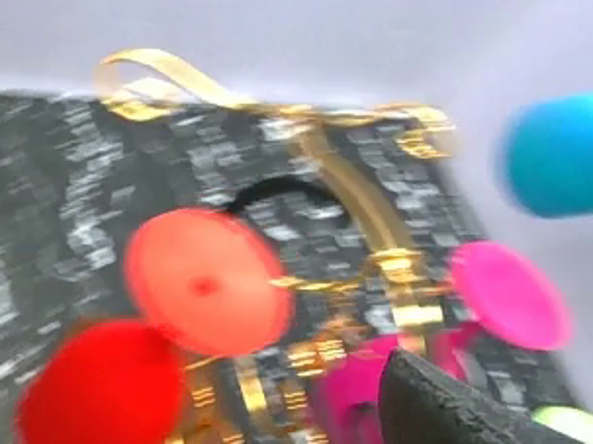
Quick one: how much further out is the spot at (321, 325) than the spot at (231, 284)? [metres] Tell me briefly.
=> Something like 0.408 metres.
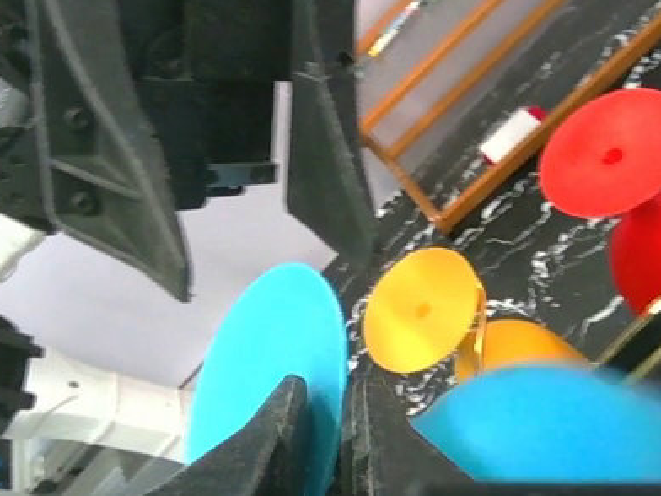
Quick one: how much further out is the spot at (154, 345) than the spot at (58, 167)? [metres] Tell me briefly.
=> Something like 0.699 metres.
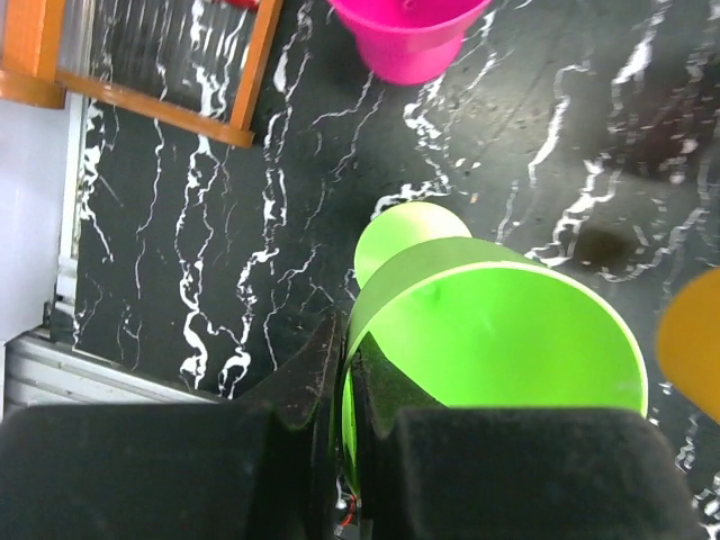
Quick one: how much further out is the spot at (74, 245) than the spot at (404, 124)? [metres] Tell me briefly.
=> Something like 0.072 metres.
